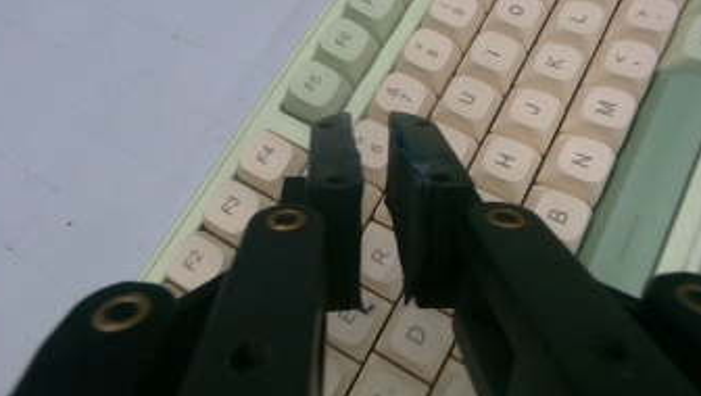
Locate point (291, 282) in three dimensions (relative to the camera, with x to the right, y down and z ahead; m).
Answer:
(-0.008, 0.012, 0.064)

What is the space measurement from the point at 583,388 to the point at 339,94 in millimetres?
115

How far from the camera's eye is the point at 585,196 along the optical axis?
0.13m

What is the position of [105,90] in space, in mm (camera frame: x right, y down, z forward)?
(-118, -52, 214)

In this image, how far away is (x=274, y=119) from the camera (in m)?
0.15

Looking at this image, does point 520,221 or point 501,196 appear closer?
point 520,221

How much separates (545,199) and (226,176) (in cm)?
9.6

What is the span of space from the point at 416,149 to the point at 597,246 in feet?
0.21

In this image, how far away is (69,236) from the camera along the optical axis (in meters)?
0.19

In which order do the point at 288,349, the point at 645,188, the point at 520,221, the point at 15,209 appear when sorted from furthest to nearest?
1. the point at 15,209
2. the point at 645,188
3. the point at 520,221
4. the point at 288,349

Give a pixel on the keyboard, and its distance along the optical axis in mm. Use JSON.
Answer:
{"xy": [533, 67], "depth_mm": 142}

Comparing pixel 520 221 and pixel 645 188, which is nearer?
pixel 520 221

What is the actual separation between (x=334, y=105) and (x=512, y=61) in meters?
0.06

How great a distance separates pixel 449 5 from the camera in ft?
0.49

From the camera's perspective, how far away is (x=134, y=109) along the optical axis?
0.21 meters

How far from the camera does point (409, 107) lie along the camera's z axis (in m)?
0.14

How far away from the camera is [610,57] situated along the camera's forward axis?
0.456 ft

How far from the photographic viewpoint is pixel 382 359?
0.400 ft
